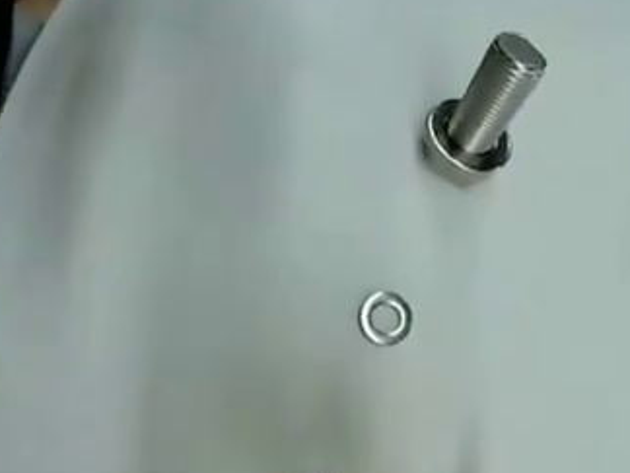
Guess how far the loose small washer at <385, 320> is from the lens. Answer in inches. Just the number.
5.7
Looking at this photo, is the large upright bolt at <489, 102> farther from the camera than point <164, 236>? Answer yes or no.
No
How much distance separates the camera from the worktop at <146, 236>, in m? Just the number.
0.153
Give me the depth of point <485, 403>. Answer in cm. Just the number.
13.4
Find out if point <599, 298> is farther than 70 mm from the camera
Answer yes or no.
Yes
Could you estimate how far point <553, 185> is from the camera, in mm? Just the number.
171
